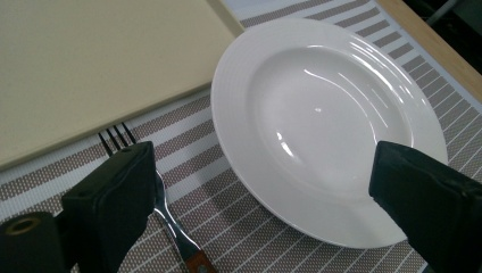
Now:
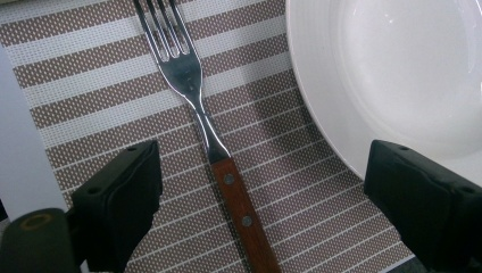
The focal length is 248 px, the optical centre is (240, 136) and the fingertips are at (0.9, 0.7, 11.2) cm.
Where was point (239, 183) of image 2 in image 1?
[213, 272]
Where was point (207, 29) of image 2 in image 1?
[163, 151]
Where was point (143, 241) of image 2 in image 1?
out of view
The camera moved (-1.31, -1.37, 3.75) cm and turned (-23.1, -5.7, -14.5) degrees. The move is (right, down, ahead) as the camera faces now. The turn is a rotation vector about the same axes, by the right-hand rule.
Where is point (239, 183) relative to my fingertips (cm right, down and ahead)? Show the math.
In image 1: (213, 272)
Lens distortion: small
With the camera's turn undone = (213, 272) rotated by (23.1, 5.7, 14.5) degrees = (222, 154)
Shift in y = 154 - 183 = -29 px
Pixels from centre = 154 - 136 = 18 px
Depth = (focal length * move down - pixels from centre * move ahead) / shift = (248 * (-1.37) - 18 * 3.75) / (-29) = (-339.76 - 67.5) / (-29) = -407.26 / (-29) = 14.0 cm
Right of the camera = (x - centre x) * depth / focal length = (239 - 240) * 14.0 / 248 = -0.1 cm
Down from the camera = (y - centre y) * depth / focal length = (183 - 136) * 14.0 / 248 = 2.7 cm
From the fingertips = (right, down, depth) - fingertips = (-0.1, 2.7, 14.0) - (0.9, 0.7, 11.2) = (-1.0, 2.0, 2.8) cm
Is that point where the fingertips would close? no
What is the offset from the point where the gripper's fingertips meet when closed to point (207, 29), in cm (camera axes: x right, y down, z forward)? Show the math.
In image 1: (163, 151)
Lens distortion: small, but there's too little parallax to triangulate reliably
Estimated depth ~ 15.0 cm
Right of the camera = (x - centre x) * depth / focal length = (207 - 240) * 15.0 / 248 = -2.0 cm
Down from the camera = (y - centre y) * depth / focal length = (29 - 136) * 15.0 / 248 = -6.5 cm
From the fingertips = (right, down, depth) - fingertips = (-2.0, -6.5, 15.0) - (0.9, 0.7, 11.2) = (-2.9, -7.2, 3.8) cm
Is that point where the fingertips would close? no
